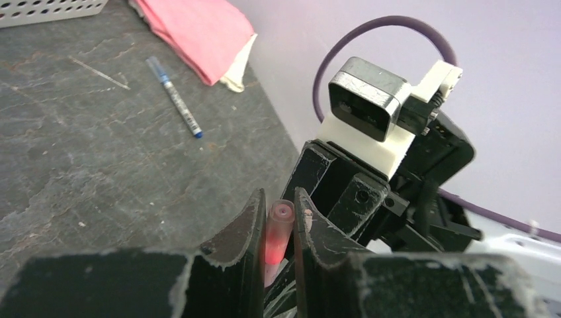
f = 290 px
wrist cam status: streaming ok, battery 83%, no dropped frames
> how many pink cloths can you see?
There is one pink cloth.
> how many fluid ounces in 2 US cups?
2 US cups is 16 US fluid ounces.
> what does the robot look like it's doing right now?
It seems to be gripping a slim pinkish-red object between its black fingers.
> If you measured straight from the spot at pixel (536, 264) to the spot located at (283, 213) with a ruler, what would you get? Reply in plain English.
10.6 inches or so.
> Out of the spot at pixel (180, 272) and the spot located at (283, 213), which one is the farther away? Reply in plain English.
The spot located at (283, 213) is farther.
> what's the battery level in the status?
83%
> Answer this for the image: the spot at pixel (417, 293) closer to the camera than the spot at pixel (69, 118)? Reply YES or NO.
YES
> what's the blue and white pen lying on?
the dark grey tabletop
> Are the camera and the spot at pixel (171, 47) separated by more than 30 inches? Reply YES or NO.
NO
